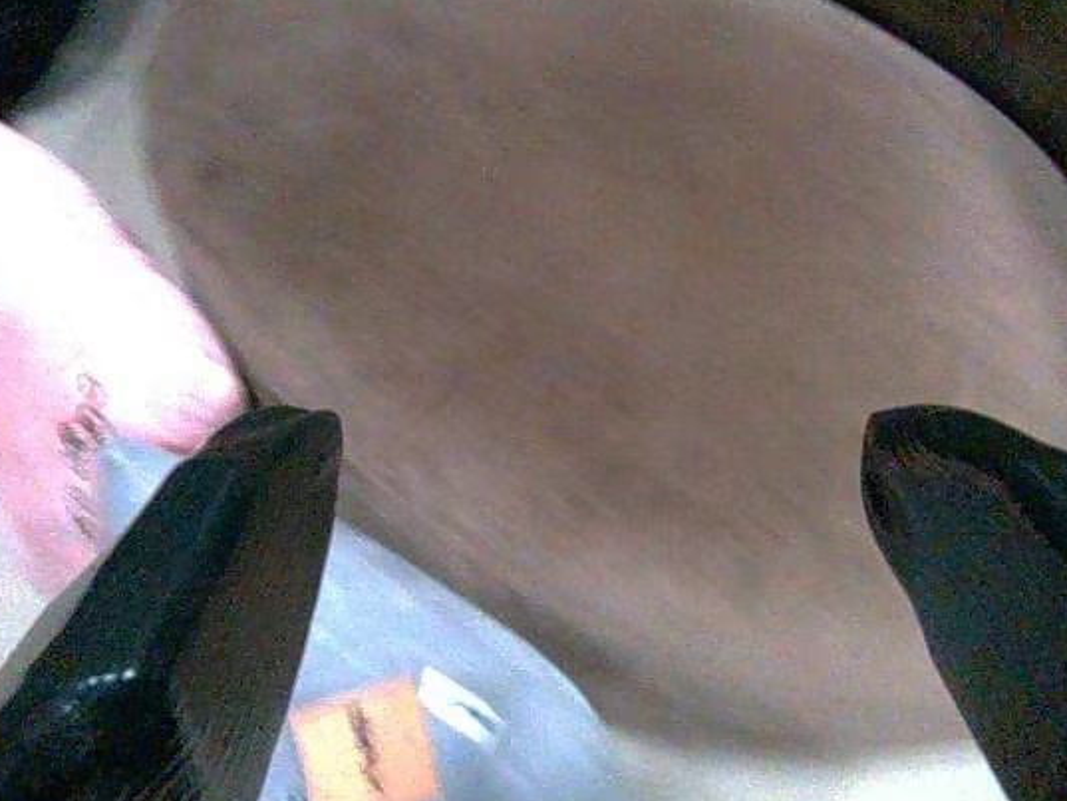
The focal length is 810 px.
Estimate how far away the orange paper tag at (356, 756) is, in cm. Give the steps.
True size ≈ 4.7 cm
Edge pixels: (305, 771), (429, 737)
Apparent size = sqrt((429 - 305)^2 + (771 - 737)^2) = 129 px
Depth = focal length * true size / apparent size = 810 * 4.7 / 129 = 29.5 cm
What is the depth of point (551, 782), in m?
0.29
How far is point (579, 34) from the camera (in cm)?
51.7
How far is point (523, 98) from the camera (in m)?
0.47
